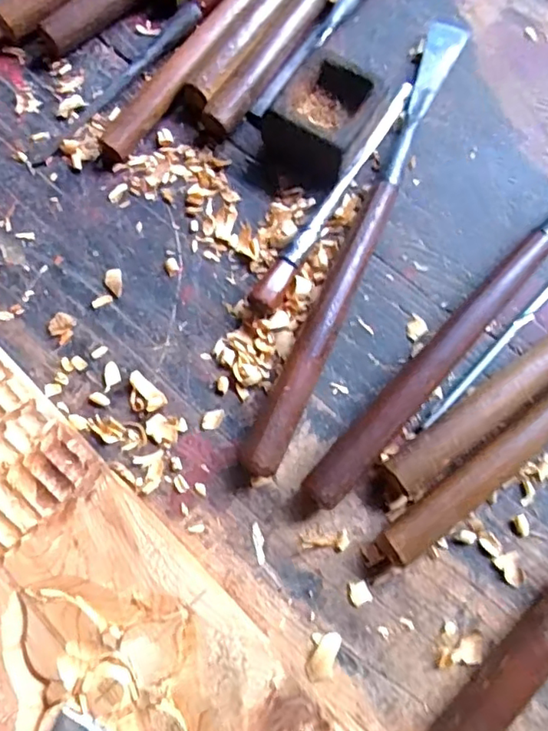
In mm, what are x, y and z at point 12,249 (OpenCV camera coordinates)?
(-129, -57, 284)

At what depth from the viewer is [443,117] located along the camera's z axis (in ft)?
0.993

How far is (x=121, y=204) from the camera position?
29.1 centimetres

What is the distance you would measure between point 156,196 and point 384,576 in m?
0.210

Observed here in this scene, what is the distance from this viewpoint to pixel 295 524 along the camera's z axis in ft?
0.814

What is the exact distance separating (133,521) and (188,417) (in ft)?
0.183

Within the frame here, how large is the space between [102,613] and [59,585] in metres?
0.019

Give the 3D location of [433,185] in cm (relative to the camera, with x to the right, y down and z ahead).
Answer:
(8.2, -9.2, 29.6)

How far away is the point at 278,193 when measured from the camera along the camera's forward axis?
291mm

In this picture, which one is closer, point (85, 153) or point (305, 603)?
point (305, 603)

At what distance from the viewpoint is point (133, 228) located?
0.288 meters

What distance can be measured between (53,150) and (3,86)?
0.053 meters

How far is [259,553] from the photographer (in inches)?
9.65

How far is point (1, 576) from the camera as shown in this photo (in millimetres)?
214

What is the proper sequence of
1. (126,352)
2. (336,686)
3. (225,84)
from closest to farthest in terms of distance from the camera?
1. (336,686)
2. (126,352)
3. (225,84)

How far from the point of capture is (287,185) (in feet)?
0.956

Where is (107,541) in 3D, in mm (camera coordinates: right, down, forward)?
(-63, 67, 219)

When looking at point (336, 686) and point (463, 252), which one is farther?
point (463, 252)

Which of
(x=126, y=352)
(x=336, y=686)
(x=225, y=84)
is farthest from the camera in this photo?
(x=225, y=84)

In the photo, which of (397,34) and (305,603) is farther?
(397,34)

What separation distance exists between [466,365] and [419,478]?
0.061 m

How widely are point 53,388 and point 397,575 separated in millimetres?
172

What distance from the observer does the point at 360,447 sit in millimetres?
239
